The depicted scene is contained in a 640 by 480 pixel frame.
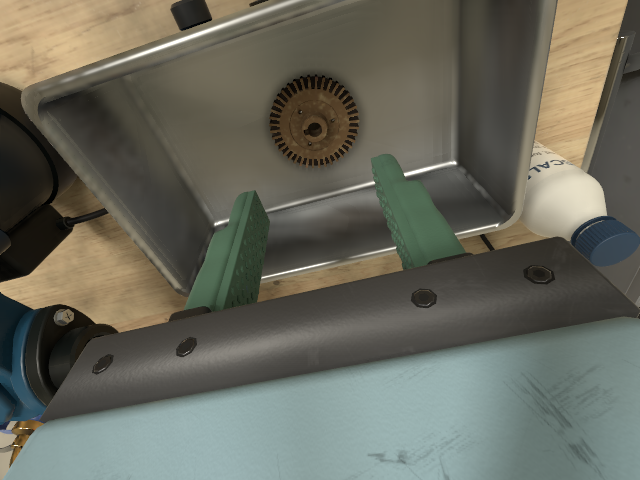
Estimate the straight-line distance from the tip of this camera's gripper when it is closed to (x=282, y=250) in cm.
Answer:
9.1

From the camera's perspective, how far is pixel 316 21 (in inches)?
7.66

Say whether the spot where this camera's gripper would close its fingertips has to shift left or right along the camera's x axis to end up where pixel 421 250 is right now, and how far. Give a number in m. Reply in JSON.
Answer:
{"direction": "right", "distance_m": 0.030}

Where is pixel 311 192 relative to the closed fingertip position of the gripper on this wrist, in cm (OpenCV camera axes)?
(-0.6, -1.8, 12.0)

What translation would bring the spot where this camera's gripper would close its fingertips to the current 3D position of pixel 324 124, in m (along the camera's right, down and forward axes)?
(0.005, -0.059, 0.069)

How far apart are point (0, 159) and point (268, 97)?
214mm

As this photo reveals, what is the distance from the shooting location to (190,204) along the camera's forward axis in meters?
0.258

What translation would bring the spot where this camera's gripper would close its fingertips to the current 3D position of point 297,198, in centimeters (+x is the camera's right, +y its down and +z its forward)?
(-1.9, -1.3, 12.3)

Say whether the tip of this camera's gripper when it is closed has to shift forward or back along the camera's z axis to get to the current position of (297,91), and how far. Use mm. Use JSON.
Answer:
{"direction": "forward", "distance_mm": 61}

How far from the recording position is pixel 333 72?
0.213 metres

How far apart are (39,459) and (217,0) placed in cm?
30.1

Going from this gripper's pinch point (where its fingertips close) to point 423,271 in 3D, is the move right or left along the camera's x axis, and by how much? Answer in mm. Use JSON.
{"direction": "right", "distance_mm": 23}

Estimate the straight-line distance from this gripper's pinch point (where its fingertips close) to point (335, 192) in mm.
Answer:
121

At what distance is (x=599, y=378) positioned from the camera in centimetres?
4.1

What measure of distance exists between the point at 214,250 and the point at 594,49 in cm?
37.3

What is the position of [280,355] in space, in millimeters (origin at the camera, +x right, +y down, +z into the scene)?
(-7, 22, 58)

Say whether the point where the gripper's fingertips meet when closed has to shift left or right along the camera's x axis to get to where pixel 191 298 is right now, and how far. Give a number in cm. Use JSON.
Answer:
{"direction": "left", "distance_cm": 3.9}

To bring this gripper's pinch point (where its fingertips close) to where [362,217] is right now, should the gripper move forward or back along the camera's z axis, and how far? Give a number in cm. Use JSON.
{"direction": "forward", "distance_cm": 8.6}

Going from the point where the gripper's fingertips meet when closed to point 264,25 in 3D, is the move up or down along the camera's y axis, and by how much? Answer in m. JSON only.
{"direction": "up", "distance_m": 0.065}

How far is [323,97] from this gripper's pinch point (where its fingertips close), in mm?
99
